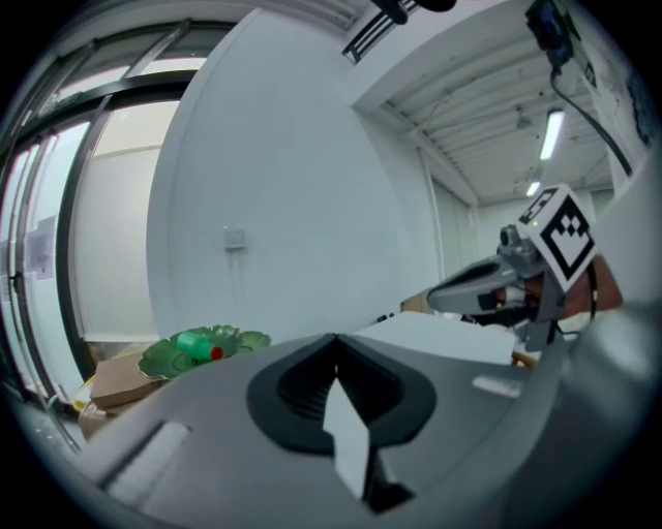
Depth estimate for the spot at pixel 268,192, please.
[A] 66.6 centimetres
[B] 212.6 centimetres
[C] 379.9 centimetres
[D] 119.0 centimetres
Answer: A
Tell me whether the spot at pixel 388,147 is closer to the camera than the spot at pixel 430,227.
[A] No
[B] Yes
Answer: B
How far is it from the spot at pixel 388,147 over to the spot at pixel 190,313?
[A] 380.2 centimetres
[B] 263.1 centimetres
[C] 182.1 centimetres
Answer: C
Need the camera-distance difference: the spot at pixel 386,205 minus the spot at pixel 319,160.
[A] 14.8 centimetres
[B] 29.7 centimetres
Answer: B
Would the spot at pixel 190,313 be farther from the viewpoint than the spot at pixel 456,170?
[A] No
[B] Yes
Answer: A
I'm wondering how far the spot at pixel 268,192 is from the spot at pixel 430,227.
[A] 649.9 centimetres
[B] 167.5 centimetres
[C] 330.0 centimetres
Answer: B
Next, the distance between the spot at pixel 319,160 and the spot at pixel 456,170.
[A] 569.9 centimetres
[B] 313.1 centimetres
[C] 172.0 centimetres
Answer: B
